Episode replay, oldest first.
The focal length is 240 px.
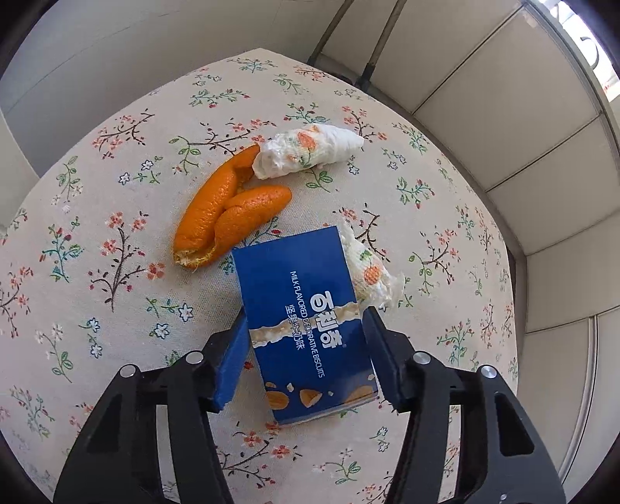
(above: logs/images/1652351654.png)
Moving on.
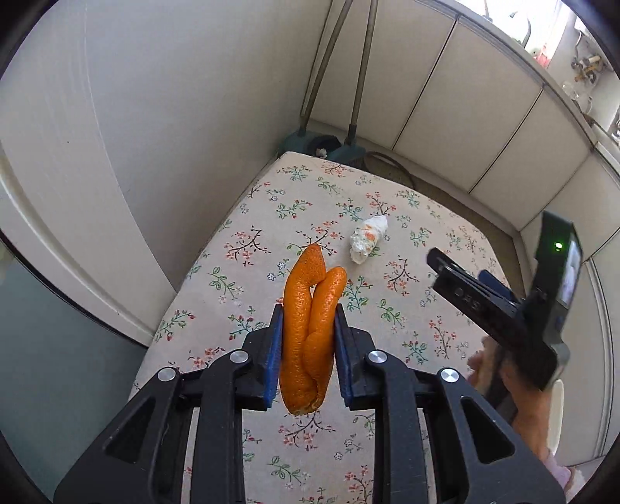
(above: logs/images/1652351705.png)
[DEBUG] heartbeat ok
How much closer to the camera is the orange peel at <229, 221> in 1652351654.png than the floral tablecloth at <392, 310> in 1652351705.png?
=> 161 mm.
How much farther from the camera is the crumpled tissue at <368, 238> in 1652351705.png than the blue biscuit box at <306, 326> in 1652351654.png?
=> 176 mm.
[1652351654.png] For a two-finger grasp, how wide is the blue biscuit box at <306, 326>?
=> Roughly 53 mm.
